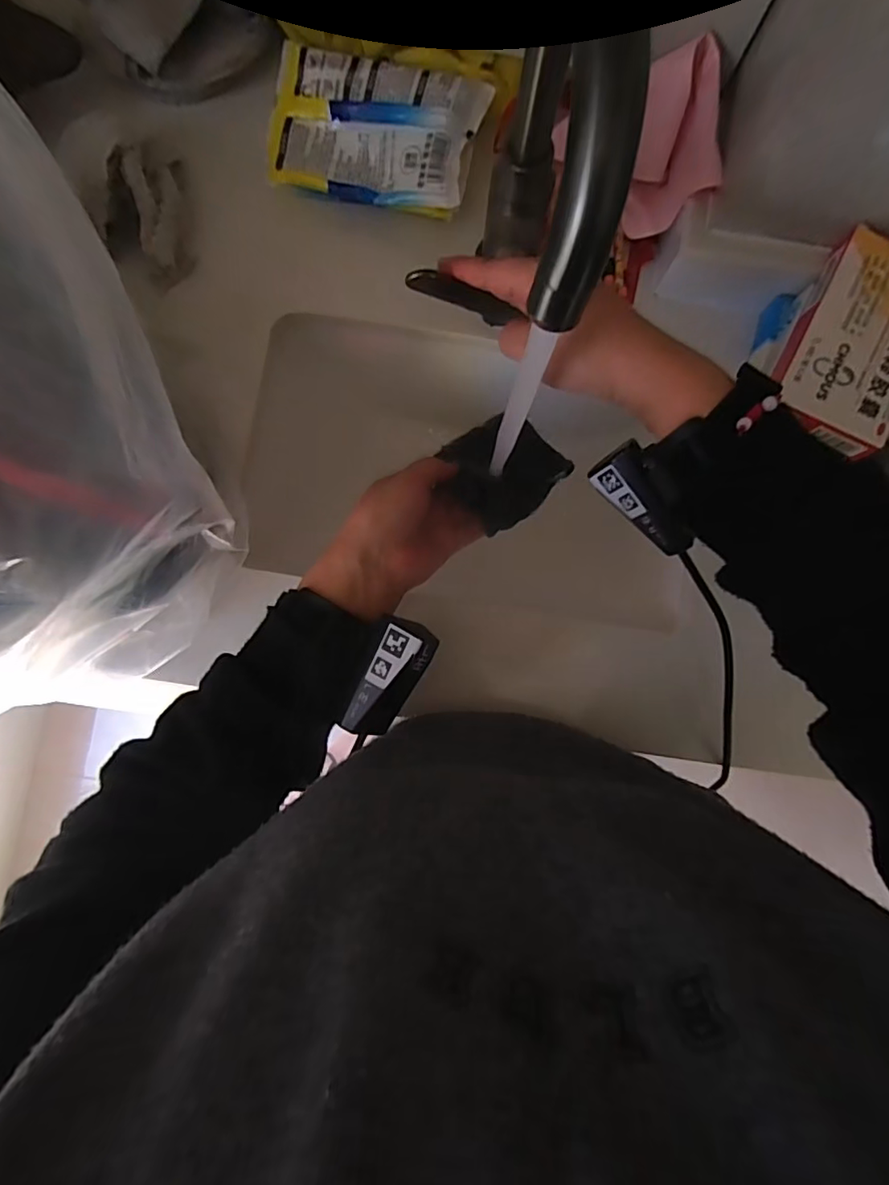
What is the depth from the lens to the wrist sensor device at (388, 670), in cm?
30.6
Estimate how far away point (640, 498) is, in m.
0.306
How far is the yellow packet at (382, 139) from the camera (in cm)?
39.1
